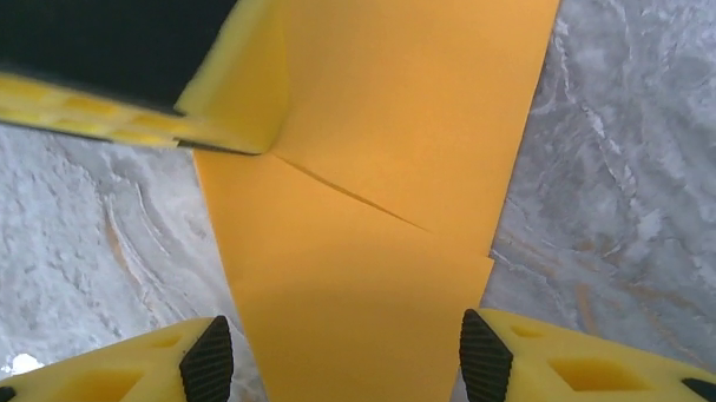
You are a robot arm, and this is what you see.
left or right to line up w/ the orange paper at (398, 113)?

right

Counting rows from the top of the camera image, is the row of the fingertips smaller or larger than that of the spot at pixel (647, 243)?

larger

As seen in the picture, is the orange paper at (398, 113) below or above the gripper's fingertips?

above

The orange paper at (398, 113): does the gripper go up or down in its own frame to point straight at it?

up

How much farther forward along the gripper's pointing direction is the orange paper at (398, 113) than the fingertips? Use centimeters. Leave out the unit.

6.2

